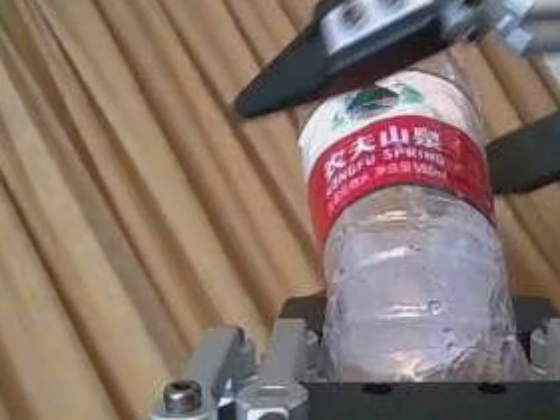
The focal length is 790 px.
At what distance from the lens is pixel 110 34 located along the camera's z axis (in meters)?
2.416

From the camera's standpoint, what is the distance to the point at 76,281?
2.142 metres

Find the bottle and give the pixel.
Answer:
(405, 223)

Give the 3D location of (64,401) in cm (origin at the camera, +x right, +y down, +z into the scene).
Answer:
(-52.1, 46.5, 206.5)

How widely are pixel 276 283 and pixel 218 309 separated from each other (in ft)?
0.642

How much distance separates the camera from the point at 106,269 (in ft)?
7.038

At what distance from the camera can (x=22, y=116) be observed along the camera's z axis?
7.295 feet

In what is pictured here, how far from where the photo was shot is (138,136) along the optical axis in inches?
92.14

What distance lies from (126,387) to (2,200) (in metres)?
0.583

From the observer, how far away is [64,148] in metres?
2.250

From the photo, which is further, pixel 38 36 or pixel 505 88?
pixel 505 88

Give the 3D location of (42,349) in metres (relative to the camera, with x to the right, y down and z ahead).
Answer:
(-0.582, 0.341, 2.082)

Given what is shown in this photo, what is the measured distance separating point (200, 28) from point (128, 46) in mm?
240

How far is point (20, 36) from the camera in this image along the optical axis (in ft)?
7.605

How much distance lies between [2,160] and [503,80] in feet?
5.702

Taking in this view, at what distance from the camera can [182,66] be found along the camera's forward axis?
8.088 feet
